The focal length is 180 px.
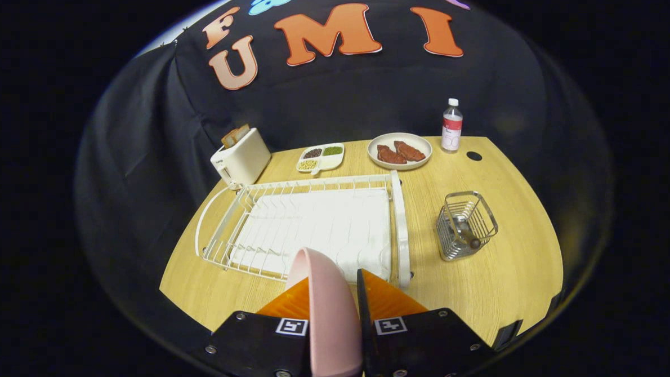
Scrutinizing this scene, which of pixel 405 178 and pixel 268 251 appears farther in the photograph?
pixel 405 178

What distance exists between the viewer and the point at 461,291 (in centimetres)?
19.5

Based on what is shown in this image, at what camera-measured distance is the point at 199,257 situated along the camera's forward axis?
367 mm

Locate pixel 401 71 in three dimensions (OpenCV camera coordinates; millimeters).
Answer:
(215, -451, 464)

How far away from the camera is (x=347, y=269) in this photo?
0.286m

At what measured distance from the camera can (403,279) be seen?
169 millimetres

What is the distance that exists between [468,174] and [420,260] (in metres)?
0.315

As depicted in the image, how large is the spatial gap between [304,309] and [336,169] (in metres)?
0.492

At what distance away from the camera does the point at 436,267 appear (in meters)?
0.247

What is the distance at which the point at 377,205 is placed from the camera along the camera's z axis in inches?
14.95

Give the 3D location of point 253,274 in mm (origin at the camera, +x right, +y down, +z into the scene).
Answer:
(-162, 190, 301)

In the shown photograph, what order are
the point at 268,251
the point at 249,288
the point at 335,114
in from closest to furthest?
the point at 249,288 → the point at 268,251 → the point at 335,114

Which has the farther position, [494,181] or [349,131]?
[349,131]

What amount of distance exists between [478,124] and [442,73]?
0.911 feet

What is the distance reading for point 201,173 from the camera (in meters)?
0.808

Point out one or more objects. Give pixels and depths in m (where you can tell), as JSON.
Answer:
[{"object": "pink plate", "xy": [326, 306]}, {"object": "wooden table", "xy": [509, 278]}, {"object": "metal wire basket", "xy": [466, 225]}, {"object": "white dish rack", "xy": [312, 222], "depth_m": 0.385}, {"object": "white toaster", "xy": [241, 158], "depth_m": 0.503}, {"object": "plastic bottle", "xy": [451, 125], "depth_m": 0.424}]

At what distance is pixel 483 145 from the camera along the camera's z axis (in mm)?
485

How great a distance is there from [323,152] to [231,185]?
13.24 inches
